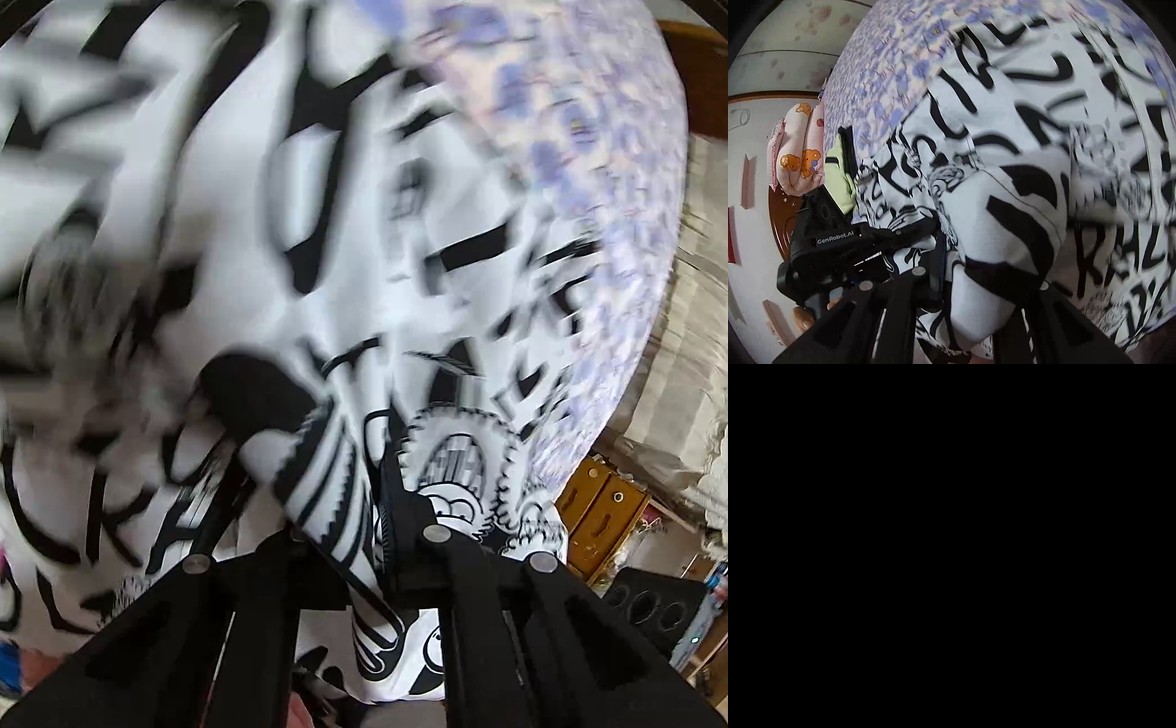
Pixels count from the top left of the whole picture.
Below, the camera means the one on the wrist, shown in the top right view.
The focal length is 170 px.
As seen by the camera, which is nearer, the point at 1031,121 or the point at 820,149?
the point at 1031,121

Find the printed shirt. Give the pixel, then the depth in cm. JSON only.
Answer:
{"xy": [1008, 140], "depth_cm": 16.0}

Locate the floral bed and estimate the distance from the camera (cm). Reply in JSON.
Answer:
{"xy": [884, 69], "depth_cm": 33.9}

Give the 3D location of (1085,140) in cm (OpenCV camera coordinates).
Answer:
(12.7, -4.9, 12.4)

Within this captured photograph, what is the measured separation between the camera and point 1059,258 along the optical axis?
0.149m

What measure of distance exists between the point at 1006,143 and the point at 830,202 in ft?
0.616

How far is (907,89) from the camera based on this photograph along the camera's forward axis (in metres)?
0.288

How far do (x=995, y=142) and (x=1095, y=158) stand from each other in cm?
10.6

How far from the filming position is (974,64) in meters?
0.169

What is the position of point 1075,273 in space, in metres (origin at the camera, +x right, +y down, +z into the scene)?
(0.132, 0.088, 0.135)

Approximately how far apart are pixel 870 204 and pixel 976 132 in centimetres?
31.4

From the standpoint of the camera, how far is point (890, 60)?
325 mm

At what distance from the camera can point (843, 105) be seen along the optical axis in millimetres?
578

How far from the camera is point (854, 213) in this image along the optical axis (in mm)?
466

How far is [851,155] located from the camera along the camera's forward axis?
461 mm

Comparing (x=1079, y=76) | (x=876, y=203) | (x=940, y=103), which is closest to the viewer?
(x=1079, y=76)

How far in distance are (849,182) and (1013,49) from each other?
49.1cm

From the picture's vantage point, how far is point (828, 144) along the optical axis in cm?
70.0

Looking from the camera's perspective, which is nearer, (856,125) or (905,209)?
(905,209)
